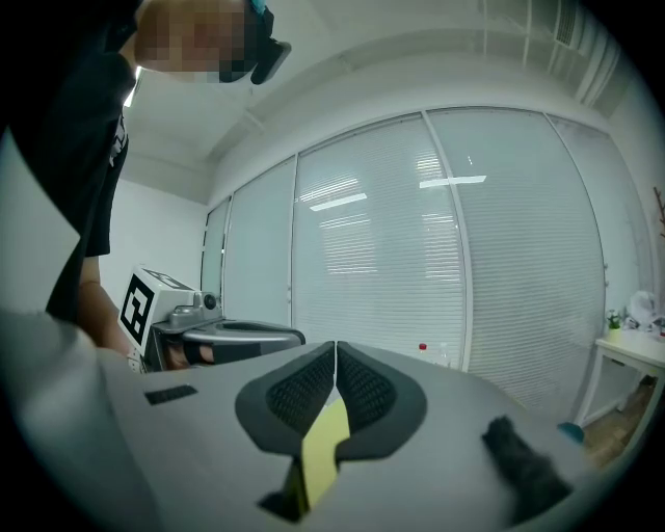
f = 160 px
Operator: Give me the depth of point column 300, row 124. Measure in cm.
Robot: Approximately 131.1 cm.
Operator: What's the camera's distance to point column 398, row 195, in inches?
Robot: Estimated at 33.0 in.
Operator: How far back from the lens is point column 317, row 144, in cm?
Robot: It's roughly 116.3 cm from the lens.
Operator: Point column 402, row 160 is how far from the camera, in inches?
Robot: The depth is 33.0 in.
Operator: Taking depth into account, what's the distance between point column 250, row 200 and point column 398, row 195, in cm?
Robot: The distance is about 148.9 cm.
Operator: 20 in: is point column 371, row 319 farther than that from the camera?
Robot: Yes.
